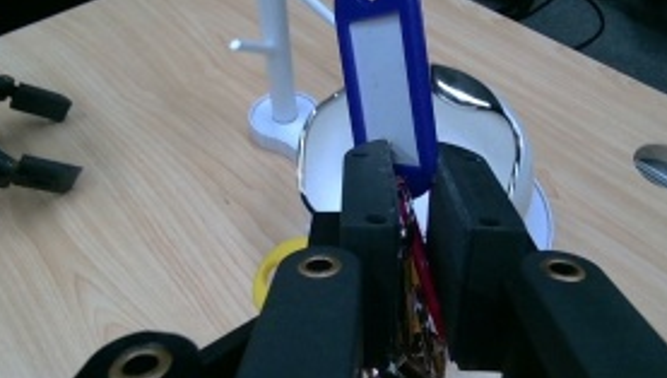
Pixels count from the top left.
Query: The point at x=364, y=196 to the point at x=42, y=119, how far in centimeters? Reply in plain English.
Result: Straight line: 44.9 centimetres.
Query: Checking: how far is the point at x=511, y=270 from my camera right now in centimeters? Reply in plain English.
Result: It's about 7.6 centimetres away.
Query: The point at x=482, y=56 vs the point at x=364, y=196: how much deeper into the scene is the first in centimeters? Reply in plain English.
Result: It's 40.2 centimetres farther away.
Query: how far away is the point at x=417, y=54 from the camera in this shot
(in centimeters) Reply in plain English.
Result: Roughly 10.6 centimetres.
Query: Roughly how far is the point at x=131, y=263 from the point at x=511, y=270 in the actual scene in centimeters? Reply in plain English.
Result: roughly 32.6 centimetres
Query: What's the straight distance from the point at x=559, y=157 over to the point at x=482, y=56 in centimeters? Reply in plain English.
Result: 13.8 centimetres or so.
